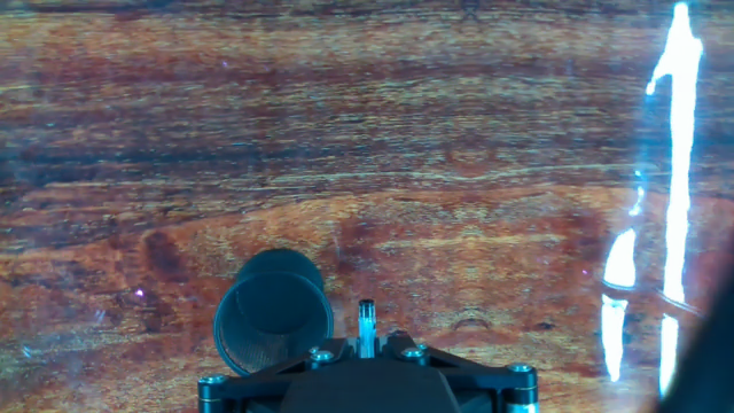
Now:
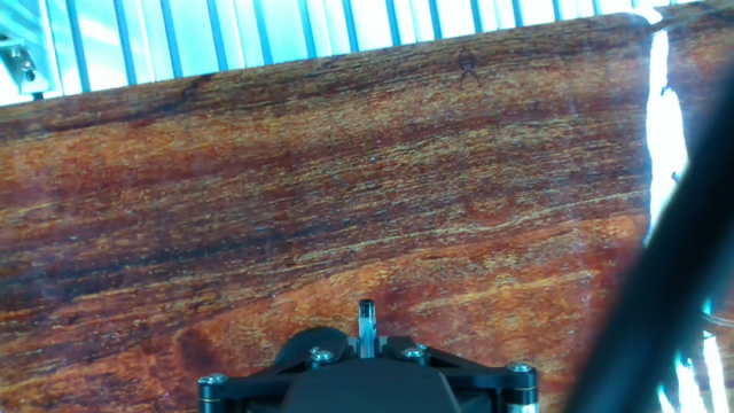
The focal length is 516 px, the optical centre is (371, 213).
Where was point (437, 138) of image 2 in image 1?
[428, 79]
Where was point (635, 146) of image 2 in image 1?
[625, 118]
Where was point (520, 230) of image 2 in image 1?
[494, 185]
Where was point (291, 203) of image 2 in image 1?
[272, 123]
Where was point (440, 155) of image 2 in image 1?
[428, 98]
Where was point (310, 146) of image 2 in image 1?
[297, 67]
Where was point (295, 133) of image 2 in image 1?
[283, 51]
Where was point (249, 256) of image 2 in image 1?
[223, 170]
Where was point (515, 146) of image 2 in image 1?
[505, 100]
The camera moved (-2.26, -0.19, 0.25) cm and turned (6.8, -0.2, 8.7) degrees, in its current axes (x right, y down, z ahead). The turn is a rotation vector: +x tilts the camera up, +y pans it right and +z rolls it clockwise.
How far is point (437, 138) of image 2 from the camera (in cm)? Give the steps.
Same point in image 1: (428, 79)
Lens distortion: small
Corrected for the turn = (428, 79) rotated by (-6.8, 0.2, -8.7) degrees = (413, 135)
Shift in x = 413 - 437 = -24 px
Pixels from centre = 413 - 371 = 42 px
Depth = (focal length · move right - pixels from centre · move ahead) / shift = (516 · (-2.26) - 42 · 0.25) / (-24) = (-1166.16 - 10.5) / (-24) = -1176.66 / (-24) = 49.0 cm
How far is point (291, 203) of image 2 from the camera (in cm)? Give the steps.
Same point in image 1: (272, 123)
Lens distortion: small
Corrected for the turn = (272, 123) rotated by (-6.8, 0.2, -8.7) degrees = (267, 201)
Shift in x = 267 - 291 = -24 px
Pixels from centre = 267 - 371 = -104 px
Depth = (focal length · move right - pixels from centre · move ahead) / shift = (516 · (-2.26) - (-104) · 0.25) / (-24) = (-1166.16 - (-26)) / (-24) = -1140.16 / (-24) = 47.5 cm
